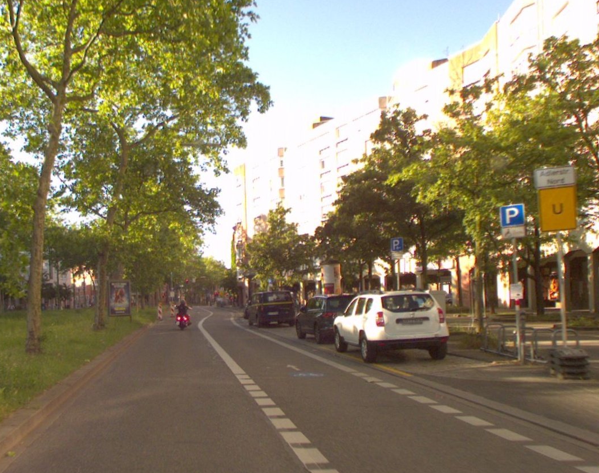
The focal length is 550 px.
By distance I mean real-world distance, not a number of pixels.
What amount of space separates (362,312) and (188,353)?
508cm

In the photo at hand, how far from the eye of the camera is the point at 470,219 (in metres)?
15.5

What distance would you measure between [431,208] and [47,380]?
53.4 ft

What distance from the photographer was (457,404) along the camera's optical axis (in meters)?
8.23

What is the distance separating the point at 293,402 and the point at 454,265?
1768 inches

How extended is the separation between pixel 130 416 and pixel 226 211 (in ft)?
88.8

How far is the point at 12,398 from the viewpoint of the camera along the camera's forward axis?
6.50 m

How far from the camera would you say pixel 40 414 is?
20.7 feet

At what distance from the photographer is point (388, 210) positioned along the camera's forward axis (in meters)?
22.6

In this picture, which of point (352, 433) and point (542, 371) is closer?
point (352, 433)

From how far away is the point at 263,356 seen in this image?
1456cm

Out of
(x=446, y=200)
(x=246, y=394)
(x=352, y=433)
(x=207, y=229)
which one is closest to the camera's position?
(x=352, y=433)

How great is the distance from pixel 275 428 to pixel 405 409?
2.18 meters

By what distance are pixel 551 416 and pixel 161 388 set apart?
18.1 feet

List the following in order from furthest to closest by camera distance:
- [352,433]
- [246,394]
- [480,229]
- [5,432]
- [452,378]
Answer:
[480,229] > [452,378] > [246,394] > [352,433] > [5,432]

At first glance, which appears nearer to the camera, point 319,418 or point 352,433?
point 352,433

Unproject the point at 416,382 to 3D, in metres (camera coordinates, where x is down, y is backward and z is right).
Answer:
(2.55, -10.26, 1.93)

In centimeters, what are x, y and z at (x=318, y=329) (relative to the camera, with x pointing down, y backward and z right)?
(311, -1896, 49)

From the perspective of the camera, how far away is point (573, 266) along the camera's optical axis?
135 feet

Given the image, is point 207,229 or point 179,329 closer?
point 179,329

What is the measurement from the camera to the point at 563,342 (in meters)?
16.2

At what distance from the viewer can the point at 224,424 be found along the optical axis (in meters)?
6.40

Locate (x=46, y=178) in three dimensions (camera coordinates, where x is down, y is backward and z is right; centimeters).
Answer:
(-144, -1248, -606)
